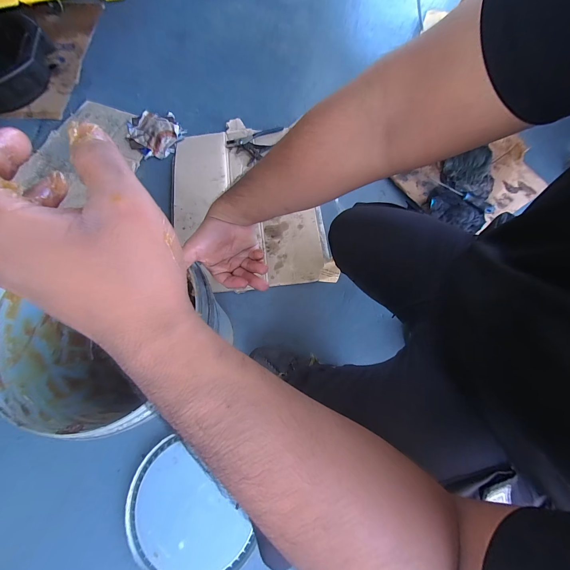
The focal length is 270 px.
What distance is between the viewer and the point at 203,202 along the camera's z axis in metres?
0.898

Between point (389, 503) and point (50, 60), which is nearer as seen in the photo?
point (389, 503)

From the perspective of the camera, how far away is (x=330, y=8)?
1.157 meters

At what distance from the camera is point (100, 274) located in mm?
126

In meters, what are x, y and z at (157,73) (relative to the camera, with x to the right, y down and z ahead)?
(-0.499, -0.830, 1.067)

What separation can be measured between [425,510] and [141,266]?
206 millimetres

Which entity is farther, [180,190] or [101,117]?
[101,117]

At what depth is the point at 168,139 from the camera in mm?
944

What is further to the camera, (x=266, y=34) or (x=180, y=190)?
(x=266, y=34)

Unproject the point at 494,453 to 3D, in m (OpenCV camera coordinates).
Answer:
(0.215, 0.173, 0.278)

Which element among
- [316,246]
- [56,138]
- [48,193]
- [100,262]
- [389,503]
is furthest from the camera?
[56,138]

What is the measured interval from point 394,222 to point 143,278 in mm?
548

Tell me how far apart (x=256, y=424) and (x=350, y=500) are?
2.52 inches

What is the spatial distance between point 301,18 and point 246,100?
49.3cm

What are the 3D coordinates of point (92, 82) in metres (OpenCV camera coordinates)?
(-0.760, -0.801, 1.073)

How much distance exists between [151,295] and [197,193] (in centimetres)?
83.1

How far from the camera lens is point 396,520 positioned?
0.481 feet

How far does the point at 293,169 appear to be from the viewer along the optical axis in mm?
283

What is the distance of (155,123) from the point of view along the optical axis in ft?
3.111

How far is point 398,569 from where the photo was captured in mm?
138

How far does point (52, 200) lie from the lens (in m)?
0.186

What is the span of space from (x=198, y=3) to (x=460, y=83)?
137.9 centimetres

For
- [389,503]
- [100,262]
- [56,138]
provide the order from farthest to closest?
1. [56,138]
2. [389,503]
3. [100,262]
